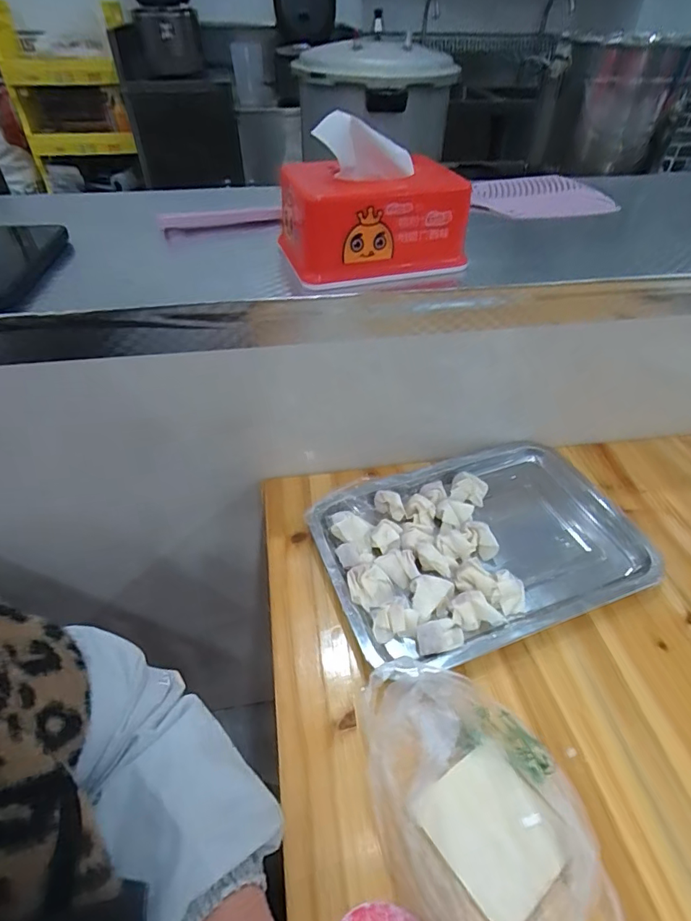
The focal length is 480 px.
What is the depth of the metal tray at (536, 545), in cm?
48.1
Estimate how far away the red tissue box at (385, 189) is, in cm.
42.2
